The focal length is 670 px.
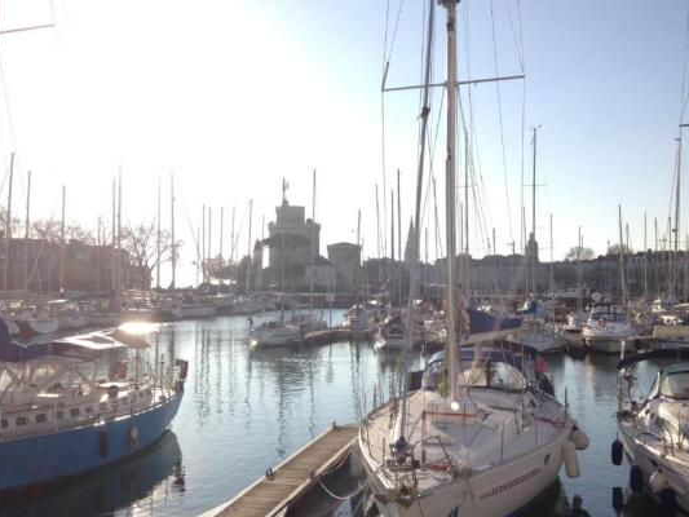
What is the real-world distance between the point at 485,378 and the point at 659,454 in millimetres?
4531

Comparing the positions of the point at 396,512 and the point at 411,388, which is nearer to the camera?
the point at 396,512

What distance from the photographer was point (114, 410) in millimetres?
20769

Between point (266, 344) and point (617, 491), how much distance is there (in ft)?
136

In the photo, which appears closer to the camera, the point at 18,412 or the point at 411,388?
the point at 18,412

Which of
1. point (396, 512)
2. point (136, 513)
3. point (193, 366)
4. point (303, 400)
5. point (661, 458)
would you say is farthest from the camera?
point (193, 366)

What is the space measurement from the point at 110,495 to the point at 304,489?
20.4ft

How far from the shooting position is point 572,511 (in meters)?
16.5

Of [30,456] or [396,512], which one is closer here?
[396,512]

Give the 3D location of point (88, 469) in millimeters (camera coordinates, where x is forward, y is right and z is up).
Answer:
(19145, -7313, -6043)

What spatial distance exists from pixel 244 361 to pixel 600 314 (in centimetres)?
2819

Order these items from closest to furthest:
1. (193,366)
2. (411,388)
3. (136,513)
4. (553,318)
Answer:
(136,513), (411,388), (193,366), (553,318)

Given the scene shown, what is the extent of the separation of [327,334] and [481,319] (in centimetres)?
4607

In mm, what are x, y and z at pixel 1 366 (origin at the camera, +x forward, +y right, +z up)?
(19110, -9764, -3080)

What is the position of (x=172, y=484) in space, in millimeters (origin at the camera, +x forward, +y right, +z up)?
(19618, -5036, -6613)

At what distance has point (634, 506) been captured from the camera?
16854mm

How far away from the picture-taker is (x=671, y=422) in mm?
15377

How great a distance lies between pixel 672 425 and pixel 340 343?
156 ft

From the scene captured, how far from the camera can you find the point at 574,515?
53.5ft

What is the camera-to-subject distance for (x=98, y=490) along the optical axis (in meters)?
18.6

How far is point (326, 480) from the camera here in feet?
57.3

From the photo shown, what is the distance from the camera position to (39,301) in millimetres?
67338

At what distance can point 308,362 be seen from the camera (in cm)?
4804
